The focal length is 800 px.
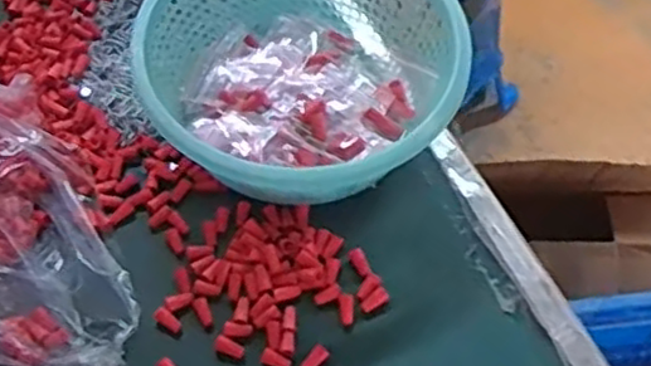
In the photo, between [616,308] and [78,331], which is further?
[616,308]

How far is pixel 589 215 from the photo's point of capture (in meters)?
1.329

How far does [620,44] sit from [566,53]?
11.8 centimetres

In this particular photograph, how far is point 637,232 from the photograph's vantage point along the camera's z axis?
53.50 inches

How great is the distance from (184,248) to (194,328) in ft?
0.239

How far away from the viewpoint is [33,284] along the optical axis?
642mm

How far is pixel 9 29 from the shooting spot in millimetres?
805

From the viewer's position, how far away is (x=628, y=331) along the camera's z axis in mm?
1149

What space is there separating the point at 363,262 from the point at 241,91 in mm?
184

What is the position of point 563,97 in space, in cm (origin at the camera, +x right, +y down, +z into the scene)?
(49.3, -18.0, 173.7)

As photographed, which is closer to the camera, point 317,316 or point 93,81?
point 317,316

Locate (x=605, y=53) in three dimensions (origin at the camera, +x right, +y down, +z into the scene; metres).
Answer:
(0.596, -0.280, 1.794)

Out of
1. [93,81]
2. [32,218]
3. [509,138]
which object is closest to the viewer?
[32,218]

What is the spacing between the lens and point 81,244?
0.674 m

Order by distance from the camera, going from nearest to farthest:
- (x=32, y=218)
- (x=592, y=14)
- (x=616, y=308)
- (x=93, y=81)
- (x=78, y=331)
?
(x=78, y=331) < (x=32, y=218) < (x=93, y=81) < (x=616, y=308) < (x=592, y=14)

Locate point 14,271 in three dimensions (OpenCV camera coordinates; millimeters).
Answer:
(-255, 73, 640)

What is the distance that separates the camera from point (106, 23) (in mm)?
822

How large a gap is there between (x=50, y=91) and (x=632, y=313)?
2.637 feet

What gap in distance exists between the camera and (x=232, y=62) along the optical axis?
2.414ft

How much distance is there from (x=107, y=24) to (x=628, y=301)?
76.3 centimetres

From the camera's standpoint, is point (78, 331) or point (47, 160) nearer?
point (78, 331)

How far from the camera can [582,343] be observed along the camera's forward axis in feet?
2.056

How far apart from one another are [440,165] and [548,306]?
0.148m
